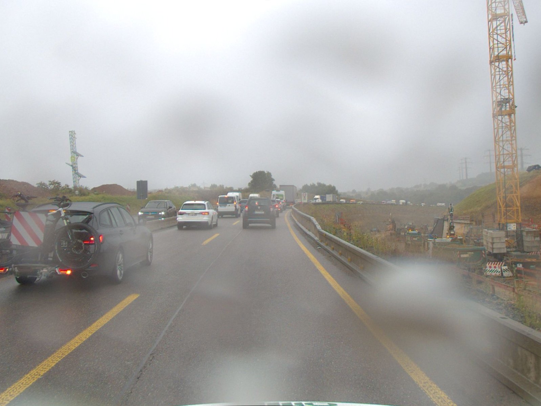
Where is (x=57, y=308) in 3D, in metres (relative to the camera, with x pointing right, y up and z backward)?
(-3.10, -1.46, -7.92)

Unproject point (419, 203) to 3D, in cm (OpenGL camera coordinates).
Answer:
(219, 0, -805)

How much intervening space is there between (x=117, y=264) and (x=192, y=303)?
4.79ft

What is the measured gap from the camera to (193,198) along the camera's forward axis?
27.1m

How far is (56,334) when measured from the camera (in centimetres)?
787

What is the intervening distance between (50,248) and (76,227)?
483mm

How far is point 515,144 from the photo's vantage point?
5209cm

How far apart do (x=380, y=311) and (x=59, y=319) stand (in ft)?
15.5

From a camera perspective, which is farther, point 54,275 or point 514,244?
point 514,244

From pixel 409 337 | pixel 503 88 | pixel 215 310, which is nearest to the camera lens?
pixel 409 337

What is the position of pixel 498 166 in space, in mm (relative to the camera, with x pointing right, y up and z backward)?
(22398, 3416, -53817)

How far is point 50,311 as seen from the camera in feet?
26.0

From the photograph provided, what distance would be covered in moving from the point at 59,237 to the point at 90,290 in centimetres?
97

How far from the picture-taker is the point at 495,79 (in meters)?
52.3

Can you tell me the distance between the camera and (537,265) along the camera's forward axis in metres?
46.7

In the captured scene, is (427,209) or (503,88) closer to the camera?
(427,209)

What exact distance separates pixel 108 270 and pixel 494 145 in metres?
51.7

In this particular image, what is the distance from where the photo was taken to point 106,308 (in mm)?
8337

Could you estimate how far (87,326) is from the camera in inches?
315

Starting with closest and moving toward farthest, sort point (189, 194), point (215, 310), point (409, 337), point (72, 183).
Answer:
point (409, 337) < point (215, 310) < point (72, 183) < point (189, 194)

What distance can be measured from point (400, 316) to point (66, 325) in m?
4.86

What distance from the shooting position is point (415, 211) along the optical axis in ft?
26.6

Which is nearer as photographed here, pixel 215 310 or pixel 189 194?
pixel 215 310
